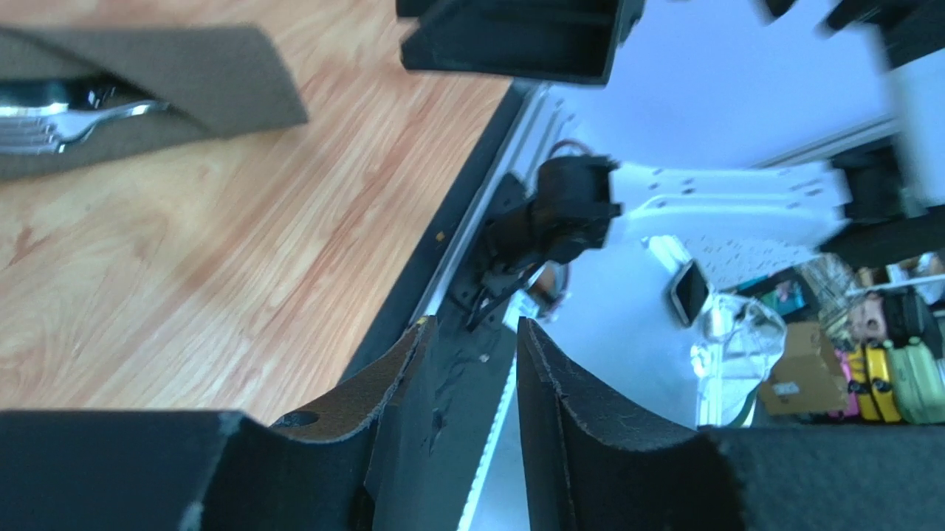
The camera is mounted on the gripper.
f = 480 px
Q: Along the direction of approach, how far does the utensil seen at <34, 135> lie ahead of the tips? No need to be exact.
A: Close to 15 cm.
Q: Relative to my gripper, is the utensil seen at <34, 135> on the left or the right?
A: left
